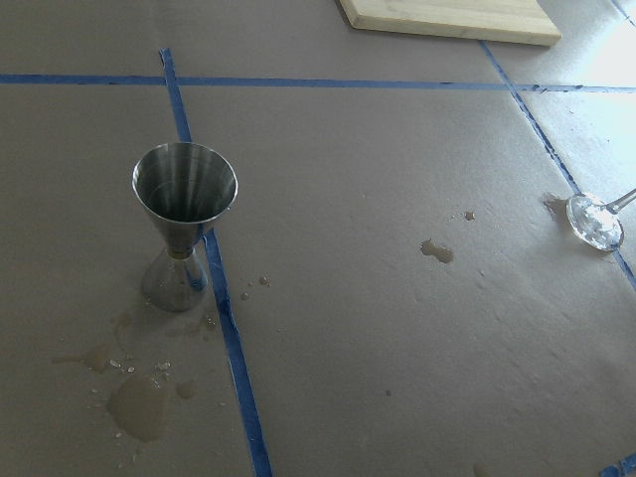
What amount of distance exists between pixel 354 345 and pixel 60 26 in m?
0.364

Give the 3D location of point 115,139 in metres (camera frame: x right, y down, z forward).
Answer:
(-0.156, -0.078, 0.355)

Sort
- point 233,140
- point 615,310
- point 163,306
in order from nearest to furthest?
point 163,306
point 233,140
point 615,310

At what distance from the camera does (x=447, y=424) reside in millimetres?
321

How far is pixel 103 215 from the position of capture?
1.053 feet

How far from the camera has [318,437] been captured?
0.290 meters

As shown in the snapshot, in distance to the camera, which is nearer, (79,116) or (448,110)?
(79,116)

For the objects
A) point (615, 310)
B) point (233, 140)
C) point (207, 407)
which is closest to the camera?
point (207, 407)

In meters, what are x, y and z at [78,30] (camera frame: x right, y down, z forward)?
(-0.208, -0.183, 0.398)

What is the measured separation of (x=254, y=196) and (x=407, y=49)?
296mm

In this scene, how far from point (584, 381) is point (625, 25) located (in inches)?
27.20

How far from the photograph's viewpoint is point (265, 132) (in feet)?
1.330

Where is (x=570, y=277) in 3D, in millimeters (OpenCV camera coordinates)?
(235, 34, 430)

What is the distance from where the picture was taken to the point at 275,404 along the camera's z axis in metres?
0.293

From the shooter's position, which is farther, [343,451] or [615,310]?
[615,310]

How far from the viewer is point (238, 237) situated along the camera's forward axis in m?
0.345

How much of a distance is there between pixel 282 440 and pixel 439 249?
206mm

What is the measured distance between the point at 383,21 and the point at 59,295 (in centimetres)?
43.9

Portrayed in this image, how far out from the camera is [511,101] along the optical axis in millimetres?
548

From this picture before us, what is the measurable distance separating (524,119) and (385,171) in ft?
0.732

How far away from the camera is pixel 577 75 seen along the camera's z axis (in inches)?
24.89

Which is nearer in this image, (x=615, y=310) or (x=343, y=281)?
(x=343, y=281)

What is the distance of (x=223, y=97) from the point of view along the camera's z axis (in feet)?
1.346
